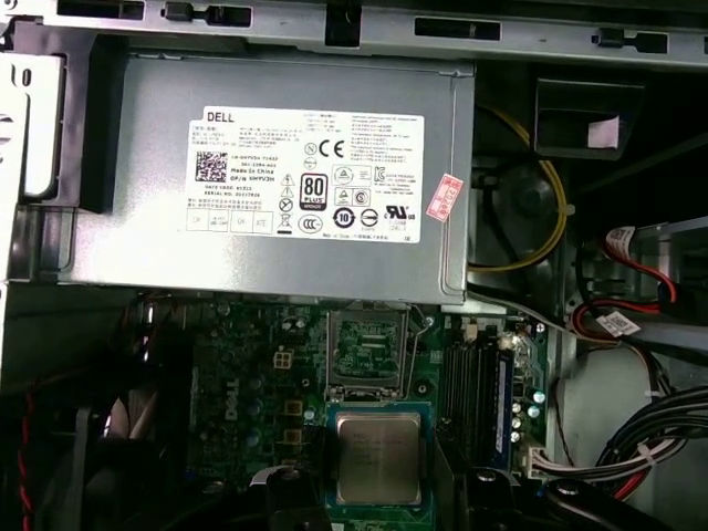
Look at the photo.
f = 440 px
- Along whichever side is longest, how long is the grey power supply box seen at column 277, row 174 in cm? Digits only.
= 11.6
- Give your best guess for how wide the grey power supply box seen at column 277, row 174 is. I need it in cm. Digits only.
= 7.9
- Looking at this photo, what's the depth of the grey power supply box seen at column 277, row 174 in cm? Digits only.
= 14.4
